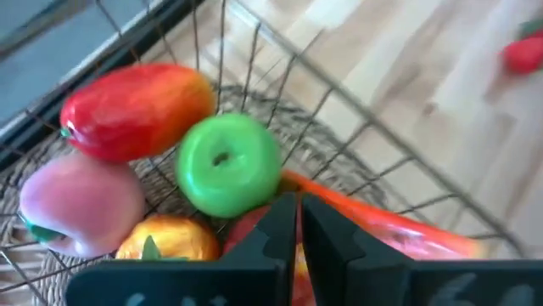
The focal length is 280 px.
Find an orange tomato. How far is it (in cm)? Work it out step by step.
Position in the image: (170, 240)
Opposite edges: (127, 237), (215, 237)
Apparent span = 215 − 127 = 88 px
Real span ≈ 5.8 cm
Depth = focal length × real span / apparent span = 280 × 5.8 / 88 = 18.5 cm
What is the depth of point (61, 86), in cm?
26.4
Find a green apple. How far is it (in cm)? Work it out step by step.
Position in the image: (227, 164)
Opposite edges: (181, 188), (275, 139)
Apparent span = √((275 − 181)² + (188 − 139)²) = 106 px
Real span ≈ 7.3 cm
Depth = focal length × real span / apparent span = 280 × 7.3 / 106 = 19.3 cm
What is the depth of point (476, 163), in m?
0.282
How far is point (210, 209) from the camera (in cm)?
18.0
